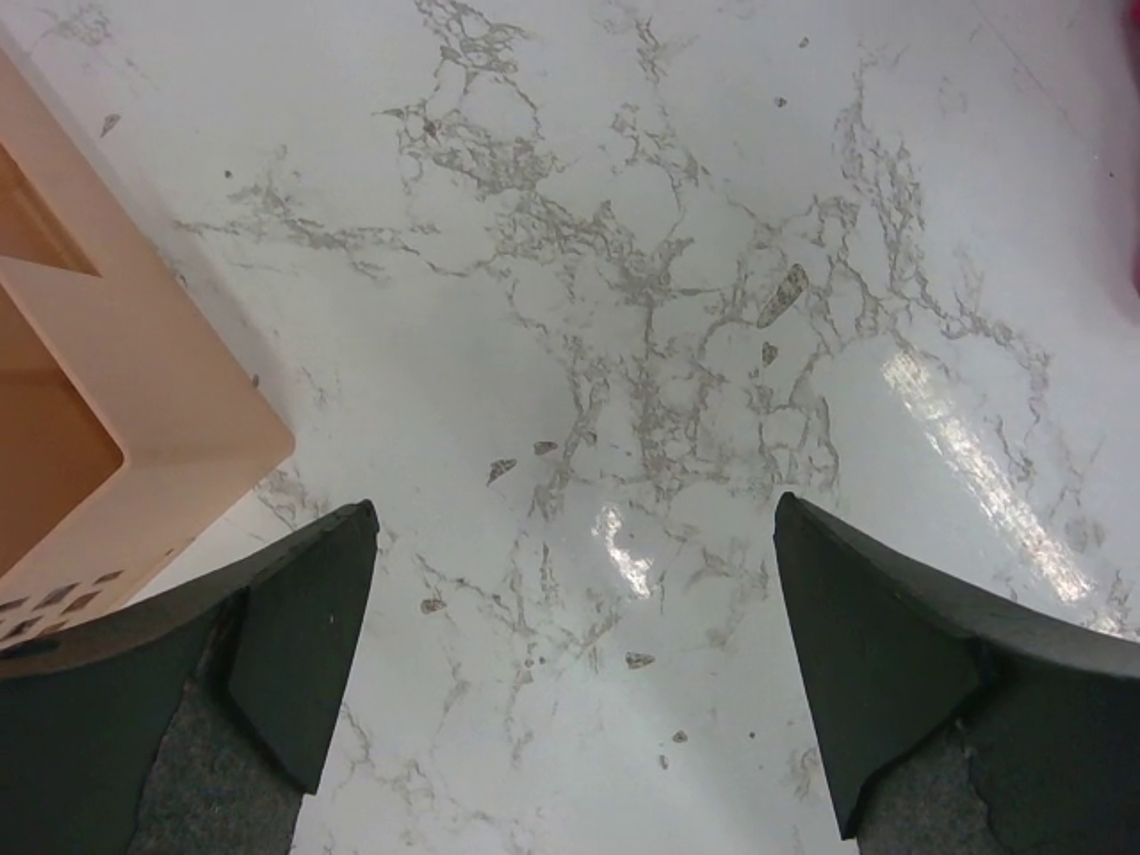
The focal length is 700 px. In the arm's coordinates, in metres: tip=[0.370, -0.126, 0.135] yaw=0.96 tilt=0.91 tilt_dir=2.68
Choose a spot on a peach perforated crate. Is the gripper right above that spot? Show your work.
Peach perforated crate: pixel (136, 431)
Spot straight below the gripper: (637, 483)
Offset right in the picture ≈ -0.142 m
Offset up in the picture ≈ 0.020 m
Picture right, in the arm's axes = (cos(yaw), sin(yaw)) = (cos(0.96), sin(0.96)) = (0.574, 0.819)
Picture up, in the arm's axes = (-sin(yaw), cos(yaw)) = (-0.819, 0.574)
Move = offset right × picture right + offset up × picture up = -0.142 × (0.574, 0.819) + 0.020 × (-0.819, 0.574) = (-0.098, -0.105) m
New position = tip + move = (0.370, -0.126) + (-0.098, -0.105) = (0.272, -0.231) m
Distance to move = √((-0.098)² + (-0.105)²) = 0.144 m
Lined up (within 0.02 m)? 0.144 ≥ 0.02, so no
